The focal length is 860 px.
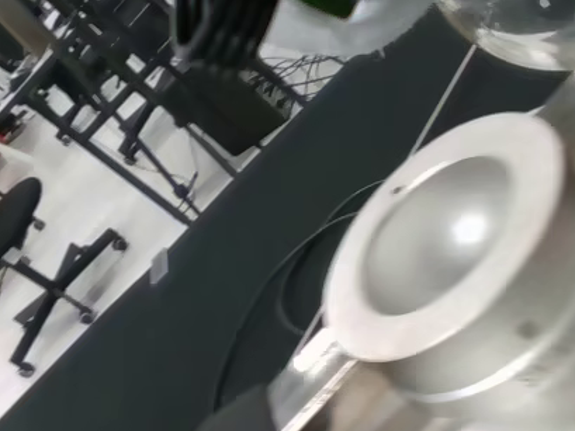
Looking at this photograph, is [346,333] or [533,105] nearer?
[346,333]

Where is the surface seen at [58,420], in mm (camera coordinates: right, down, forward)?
(-171, 154, 658)

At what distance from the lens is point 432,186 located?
240 mm

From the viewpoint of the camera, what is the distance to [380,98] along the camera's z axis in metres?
0.610

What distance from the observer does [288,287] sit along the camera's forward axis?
1.721 feet

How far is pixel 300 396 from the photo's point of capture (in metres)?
0.227

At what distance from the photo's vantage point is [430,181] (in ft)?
0.790

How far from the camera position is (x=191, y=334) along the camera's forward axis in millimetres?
584

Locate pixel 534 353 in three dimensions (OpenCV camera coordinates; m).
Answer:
(0.056, 0.031, 0.193)

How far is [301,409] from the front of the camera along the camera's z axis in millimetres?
223

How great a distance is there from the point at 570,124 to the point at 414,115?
1.102ft

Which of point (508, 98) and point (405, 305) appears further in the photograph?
point (508, 98)

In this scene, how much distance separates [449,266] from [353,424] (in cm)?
5.0

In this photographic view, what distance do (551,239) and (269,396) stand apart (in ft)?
0.293

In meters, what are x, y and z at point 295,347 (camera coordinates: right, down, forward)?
(0.005, 0.073, 0.474)

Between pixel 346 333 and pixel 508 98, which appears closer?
pixel 346 333

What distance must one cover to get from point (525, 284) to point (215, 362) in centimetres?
36.4

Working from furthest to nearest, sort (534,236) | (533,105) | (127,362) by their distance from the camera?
1. (127,362)
2. (533,105)
3. (534,236)

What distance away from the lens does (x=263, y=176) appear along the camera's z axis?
2.220ft

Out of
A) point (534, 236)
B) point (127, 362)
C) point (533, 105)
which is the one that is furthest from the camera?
point (127, 362)

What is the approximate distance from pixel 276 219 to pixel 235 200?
0.091m

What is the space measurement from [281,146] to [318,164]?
0.083 metres

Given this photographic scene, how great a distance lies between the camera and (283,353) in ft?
1.574
